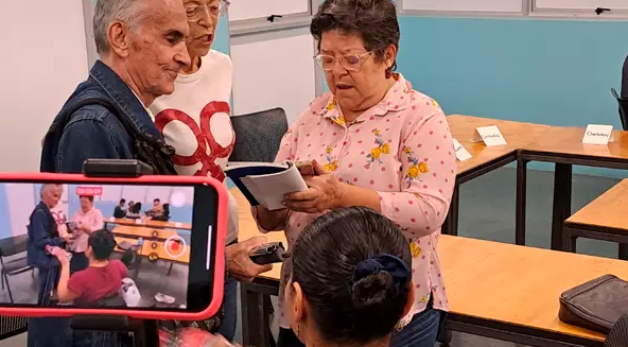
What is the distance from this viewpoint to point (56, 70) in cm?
423

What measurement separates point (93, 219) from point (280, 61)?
522cm

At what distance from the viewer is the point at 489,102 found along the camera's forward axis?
706 cm

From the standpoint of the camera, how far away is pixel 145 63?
173 centimetres

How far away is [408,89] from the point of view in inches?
83.1

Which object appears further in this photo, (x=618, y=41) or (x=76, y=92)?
(x=618, y=41)

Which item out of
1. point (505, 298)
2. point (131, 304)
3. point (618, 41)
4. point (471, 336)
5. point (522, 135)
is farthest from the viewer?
point (618, 41)

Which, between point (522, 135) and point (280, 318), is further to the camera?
point (522, 135)

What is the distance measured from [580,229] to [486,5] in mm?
4189

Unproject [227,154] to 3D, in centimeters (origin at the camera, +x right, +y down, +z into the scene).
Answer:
(-21, -5, 218)

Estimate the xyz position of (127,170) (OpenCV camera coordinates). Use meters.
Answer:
(-0.19, 0.00, 0.93)

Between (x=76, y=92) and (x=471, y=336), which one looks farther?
(x=471, y=336)

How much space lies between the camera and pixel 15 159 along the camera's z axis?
4.08 meters

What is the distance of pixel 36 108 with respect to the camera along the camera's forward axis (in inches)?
163

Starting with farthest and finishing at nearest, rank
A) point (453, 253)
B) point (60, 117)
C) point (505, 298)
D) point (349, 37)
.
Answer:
point (453, 253), point (505, 298), point (349, 37), point (60, 117)

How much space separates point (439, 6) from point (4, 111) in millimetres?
4159

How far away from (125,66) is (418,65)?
5.89 m

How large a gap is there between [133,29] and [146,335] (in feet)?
2.90

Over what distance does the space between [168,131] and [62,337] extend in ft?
2.07

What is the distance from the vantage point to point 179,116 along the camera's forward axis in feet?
6.93

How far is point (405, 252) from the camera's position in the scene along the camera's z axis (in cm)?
145

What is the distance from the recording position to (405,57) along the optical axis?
748 cm

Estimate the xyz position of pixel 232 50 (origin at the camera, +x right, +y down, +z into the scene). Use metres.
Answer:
(-0.52, -0.79, 5.68)
